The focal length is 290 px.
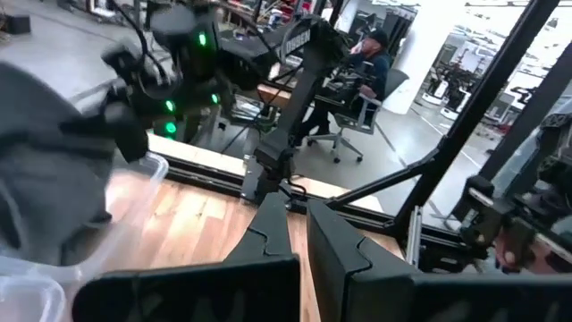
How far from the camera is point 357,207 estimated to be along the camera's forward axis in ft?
2.654

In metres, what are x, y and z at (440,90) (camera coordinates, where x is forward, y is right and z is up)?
(4.485, 2.375, 1.138)

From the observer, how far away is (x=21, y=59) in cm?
268.6

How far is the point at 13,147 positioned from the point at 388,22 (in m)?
4.513

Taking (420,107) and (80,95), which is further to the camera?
(420,107)

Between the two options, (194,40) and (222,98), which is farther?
(222,98)

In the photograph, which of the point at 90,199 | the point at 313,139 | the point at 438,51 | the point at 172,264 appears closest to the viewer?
the point at 90,199

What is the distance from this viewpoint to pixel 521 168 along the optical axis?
2.540 ft

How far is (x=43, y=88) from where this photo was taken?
0.336 meters

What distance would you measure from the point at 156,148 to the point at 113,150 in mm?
382

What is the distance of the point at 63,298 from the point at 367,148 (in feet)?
11.462

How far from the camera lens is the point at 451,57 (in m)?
4.210

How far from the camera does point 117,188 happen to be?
601 millimetres

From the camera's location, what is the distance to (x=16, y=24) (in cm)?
309.4

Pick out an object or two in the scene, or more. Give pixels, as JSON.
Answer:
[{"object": "seated person", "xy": [368, 64]}]

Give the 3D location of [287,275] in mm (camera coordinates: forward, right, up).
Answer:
(48, 0, -18)

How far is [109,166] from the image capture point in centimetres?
42.1

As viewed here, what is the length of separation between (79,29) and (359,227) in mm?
4918
